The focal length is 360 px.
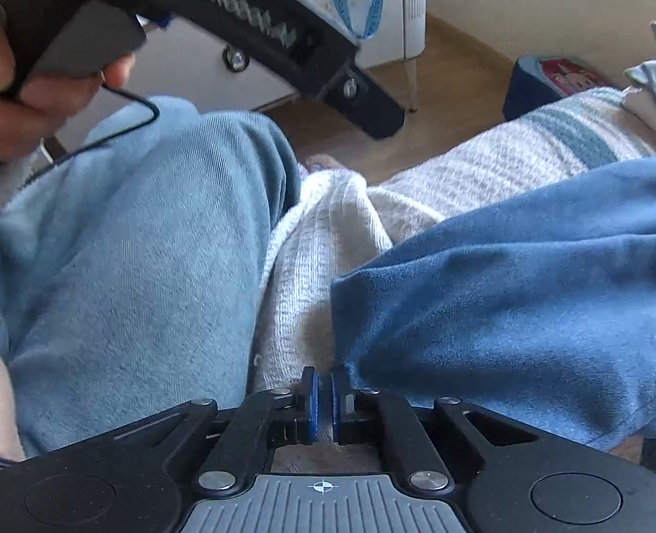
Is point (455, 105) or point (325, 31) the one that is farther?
point (455, 105)

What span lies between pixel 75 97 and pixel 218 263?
102 millimetres

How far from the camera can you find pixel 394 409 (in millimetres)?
85

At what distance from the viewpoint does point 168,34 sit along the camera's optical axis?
0.423 m

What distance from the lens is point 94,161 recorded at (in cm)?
20.4

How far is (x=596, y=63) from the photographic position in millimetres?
578

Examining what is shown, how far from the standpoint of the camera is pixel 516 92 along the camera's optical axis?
2.060ft

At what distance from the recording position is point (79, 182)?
7.70 inches

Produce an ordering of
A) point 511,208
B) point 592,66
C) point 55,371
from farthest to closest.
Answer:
1. point 592,66
2. point 511,208
3. point 55,371

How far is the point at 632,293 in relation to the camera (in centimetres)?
14.1

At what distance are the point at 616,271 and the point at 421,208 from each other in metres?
0.118

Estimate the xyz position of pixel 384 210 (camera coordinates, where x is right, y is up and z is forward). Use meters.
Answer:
(0.033, 0.033, 0.208)

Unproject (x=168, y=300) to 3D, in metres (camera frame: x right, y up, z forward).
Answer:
(-0.070, -0.014, 0.147)

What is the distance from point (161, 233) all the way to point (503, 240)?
0.169 metres

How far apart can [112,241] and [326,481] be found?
15.7 cm

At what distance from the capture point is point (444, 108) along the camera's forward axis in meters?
0.855

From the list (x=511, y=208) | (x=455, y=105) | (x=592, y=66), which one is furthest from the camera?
(x=455, y=105)

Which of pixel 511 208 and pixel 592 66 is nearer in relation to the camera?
pixel 511 208

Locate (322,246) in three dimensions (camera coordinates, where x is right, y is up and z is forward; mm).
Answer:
(-3, 12, 209)

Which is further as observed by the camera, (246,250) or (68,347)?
(246,250)

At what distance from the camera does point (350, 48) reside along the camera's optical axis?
7.1 cm

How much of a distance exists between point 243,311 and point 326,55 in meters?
0.130

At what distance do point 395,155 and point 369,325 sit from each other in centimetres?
69.0
